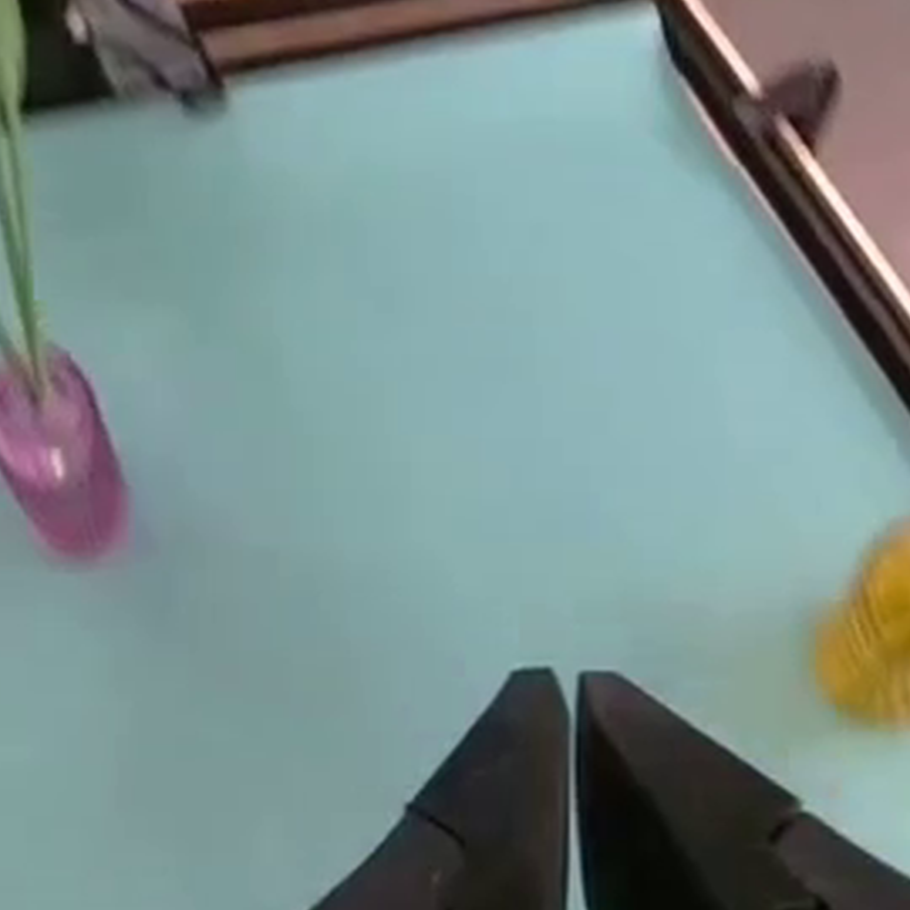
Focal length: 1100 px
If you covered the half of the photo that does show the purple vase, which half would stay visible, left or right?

right

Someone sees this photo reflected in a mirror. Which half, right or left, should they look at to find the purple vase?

right

